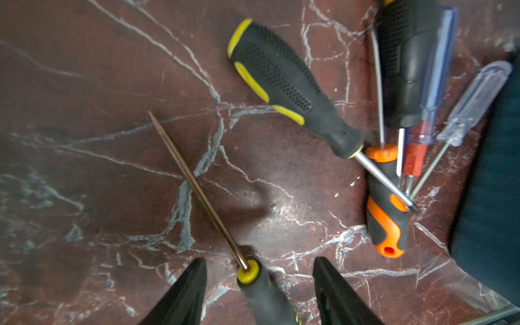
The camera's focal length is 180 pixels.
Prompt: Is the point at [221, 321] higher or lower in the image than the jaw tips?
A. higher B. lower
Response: B.

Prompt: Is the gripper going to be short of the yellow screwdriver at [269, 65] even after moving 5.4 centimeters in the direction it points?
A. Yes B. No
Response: B.

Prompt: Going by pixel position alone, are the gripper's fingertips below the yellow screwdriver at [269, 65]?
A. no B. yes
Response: B.

